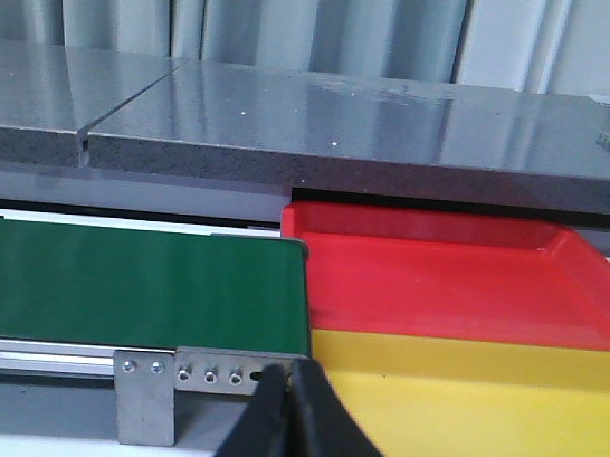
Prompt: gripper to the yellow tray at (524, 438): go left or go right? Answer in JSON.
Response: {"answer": "right"}

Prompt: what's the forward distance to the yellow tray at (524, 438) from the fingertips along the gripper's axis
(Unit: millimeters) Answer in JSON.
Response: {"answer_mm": 199}

